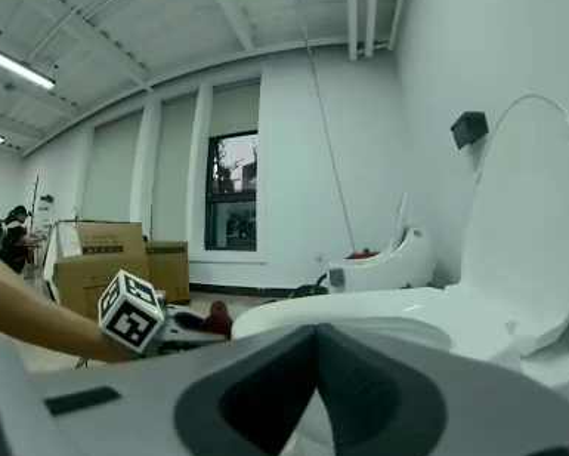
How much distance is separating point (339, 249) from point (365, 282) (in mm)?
895

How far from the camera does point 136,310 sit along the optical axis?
0.871 ft

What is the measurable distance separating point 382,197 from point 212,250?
79.88 inches

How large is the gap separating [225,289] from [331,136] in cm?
193.1

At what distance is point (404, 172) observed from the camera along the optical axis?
73.77 inches

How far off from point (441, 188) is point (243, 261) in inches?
75.46

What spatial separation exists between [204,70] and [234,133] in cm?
109.3

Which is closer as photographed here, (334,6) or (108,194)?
(334,6)

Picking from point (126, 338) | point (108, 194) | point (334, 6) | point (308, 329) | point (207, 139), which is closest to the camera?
point (308, 329)

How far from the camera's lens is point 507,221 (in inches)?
12.08

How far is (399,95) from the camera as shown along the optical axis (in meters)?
1.894

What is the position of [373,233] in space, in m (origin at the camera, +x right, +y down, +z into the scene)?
(0.814, 0.054, 1.947)

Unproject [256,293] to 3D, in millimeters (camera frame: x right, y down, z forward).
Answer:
(-289, 663, 2228)

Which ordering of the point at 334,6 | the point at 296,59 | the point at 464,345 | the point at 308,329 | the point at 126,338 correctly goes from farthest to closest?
the point at 296,59 → the point at 334,6 → the point at 126,338 → the point at 464,345 → the point at 308,329

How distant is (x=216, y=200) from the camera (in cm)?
267.9

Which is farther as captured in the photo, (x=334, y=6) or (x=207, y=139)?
(x=207, y=139)

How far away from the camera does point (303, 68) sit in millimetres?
2205

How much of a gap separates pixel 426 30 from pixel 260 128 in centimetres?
180.5

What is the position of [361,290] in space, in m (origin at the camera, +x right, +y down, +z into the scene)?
(0.415, 0.351, 1.157)

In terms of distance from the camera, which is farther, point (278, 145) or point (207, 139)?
point (207, 139)

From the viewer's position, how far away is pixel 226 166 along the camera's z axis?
2.650m

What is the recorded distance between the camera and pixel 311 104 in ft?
7.104

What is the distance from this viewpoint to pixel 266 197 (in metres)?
2.263
